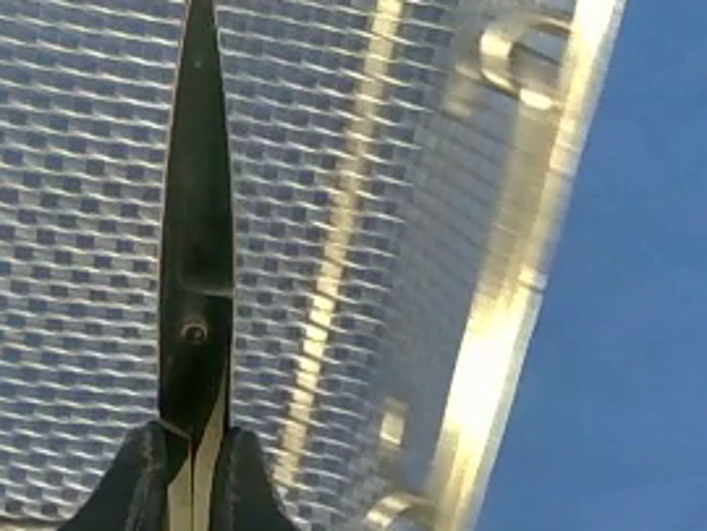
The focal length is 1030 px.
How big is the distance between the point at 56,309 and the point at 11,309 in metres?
0.012

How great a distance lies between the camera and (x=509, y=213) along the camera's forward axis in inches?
8.65

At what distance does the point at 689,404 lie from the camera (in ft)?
1.094

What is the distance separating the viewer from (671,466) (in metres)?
0.339

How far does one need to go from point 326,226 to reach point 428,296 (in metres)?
0.041

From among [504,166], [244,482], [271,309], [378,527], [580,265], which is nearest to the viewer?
[244,482]

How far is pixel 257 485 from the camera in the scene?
0.378 feet

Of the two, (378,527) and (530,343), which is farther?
(530,343)

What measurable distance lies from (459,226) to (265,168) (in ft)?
0.193

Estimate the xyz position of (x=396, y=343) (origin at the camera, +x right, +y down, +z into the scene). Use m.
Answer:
(0.011, 0.021, 0.271)

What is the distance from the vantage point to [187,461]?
4.95 inches

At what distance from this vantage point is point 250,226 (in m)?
0.274

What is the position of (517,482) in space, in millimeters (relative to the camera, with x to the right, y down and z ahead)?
(50, 68, 324)

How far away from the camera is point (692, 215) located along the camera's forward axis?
1.022 feet

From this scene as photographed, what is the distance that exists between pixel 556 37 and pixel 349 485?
0.141 meters

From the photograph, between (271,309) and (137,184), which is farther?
(271,309)

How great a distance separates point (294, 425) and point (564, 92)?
0.422 feet

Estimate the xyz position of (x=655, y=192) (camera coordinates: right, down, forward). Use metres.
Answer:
(0.085, -0.020, 0.306)

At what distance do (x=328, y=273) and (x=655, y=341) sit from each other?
0.107 metres

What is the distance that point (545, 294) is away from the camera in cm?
30.7

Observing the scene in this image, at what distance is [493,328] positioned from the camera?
227 millimetres

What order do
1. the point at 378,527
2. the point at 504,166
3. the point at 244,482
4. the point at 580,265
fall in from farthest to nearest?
the point at 580,265, the point at 378,527, the point at 504,166, the point at 244,482

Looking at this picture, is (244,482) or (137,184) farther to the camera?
(137,184)
